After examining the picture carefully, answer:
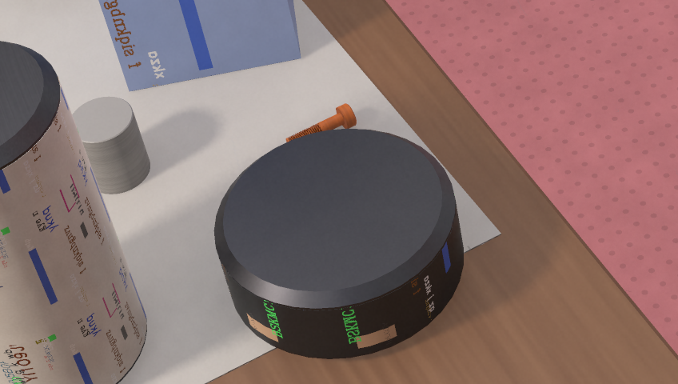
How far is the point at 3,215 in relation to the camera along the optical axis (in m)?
0.541

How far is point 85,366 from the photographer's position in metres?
0.598

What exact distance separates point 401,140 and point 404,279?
0.063 m

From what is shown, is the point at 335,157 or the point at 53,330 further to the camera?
the point at 335,157

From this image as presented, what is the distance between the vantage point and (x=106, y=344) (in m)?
0.600

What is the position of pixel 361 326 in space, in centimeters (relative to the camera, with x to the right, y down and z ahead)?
(0.8, 4.5, 59.4)

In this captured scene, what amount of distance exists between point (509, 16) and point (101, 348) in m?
1.351

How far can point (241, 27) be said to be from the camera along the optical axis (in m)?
0.707

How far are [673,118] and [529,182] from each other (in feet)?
3.720

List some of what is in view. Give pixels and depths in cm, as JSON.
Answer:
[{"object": "bolt", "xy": [331, 122], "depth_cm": 68.4}]

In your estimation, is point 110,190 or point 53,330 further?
point 110,190

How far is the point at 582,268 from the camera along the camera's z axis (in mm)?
622

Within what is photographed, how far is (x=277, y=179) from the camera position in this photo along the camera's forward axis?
2.054ft

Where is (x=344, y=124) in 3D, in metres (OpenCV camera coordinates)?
(0.002, -0.026, 0.688)

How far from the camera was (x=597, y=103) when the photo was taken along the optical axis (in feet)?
5.863

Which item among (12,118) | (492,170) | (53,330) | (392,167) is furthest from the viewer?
(492,170)

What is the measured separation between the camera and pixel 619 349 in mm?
595

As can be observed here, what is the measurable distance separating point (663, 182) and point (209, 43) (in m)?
1.053
